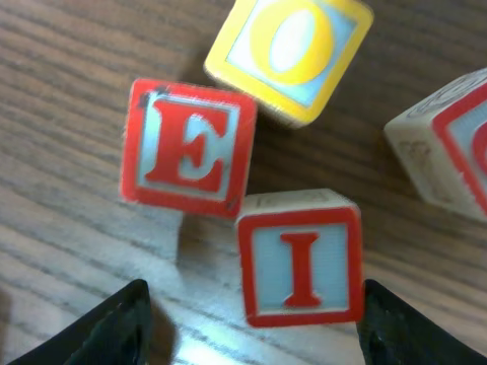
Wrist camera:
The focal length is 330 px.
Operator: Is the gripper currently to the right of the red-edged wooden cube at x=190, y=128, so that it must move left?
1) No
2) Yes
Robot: 2
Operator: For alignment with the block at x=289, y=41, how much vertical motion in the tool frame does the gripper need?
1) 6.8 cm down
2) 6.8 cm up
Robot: 2
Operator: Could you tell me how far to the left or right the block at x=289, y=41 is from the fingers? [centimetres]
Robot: 1.0 cm to the right
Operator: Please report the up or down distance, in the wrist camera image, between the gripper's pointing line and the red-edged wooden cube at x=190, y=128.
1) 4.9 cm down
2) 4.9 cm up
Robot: 2
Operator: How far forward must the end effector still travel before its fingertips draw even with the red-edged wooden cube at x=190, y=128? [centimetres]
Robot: 0.6 cm
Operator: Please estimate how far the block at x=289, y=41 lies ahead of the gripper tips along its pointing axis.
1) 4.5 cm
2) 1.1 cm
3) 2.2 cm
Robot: 2
